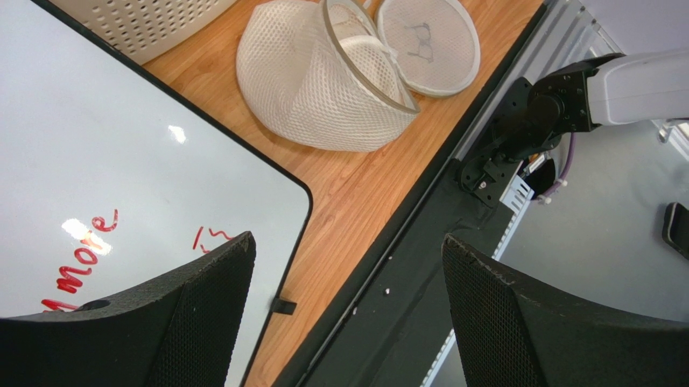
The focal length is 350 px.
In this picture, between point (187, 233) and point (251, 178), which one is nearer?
point (187, 233)

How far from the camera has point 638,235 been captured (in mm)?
556

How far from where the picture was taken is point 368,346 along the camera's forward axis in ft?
1.270

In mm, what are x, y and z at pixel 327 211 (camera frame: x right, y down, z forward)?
(-25, 16, 393)

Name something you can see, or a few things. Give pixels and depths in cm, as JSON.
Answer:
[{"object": "whiteboard", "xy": [121, 162], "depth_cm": 21.8}]

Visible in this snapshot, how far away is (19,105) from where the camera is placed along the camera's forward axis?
17.9 cm

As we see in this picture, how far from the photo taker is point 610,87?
0.322m

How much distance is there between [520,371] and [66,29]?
10.25 inches

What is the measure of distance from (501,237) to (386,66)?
0.267 metres

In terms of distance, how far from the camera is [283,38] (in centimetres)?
35.8

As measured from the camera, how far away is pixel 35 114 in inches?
7.24

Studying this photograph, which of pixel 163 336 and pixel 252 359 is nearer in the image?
pixel 163 336

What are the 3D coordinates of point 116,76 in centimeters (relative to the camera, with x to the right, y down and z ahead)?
(-14.2, -7.4, 21.1)

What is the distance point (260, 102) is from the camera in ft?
1.165

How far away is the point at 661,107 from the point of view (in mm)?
299

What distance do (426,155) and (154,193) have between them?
0.316 meters

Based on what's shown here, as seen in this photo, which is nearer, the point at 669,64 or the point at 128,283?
the point at 128,283

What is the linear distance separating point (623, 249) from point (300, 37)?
56.9 centimetres
